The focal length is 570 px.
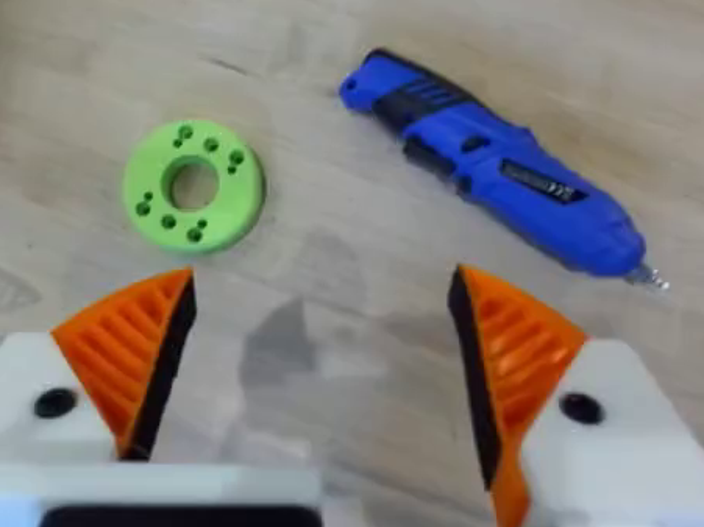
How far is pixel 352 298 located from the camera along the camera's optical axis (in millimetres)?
371

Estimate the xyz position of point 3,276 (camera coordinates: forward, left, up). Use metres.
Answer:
(0.370, 0.237, -0.009)

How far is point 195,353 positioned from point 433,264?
16.4 centimetres

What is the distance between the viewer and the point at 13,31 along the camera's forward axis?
15.42 inches

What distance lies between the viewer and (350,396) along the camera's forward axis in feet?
1.194

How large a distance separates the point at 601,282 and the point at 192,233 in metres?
0.261

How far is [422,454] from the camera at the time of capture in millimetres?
361

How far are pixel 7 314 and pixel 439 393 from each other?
290 mm

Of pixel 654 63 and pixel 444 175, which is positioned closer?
pixel 444 175

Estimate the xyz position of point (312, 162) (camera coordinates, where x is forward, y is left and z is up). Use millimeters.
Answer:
(382, 27, 68)

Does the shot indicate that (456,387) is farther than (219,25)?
No

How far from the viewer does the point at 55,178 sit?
378 mm

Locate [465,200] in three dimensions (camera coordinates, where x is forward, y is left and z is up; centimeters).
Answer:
(37.5, -7.3, 4.1)

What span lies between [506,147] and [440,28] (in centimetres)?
11.1

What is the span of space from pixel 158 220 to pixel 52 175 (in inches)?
3.67

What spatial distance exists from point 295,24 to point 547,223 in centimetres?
21.6

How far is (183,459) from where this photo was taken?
35.8 cm

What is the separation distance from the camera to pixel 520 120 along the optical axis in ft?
1.271

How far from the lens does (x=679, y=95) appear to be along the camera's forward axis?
391mm

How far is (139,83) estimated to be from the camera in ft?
1.272
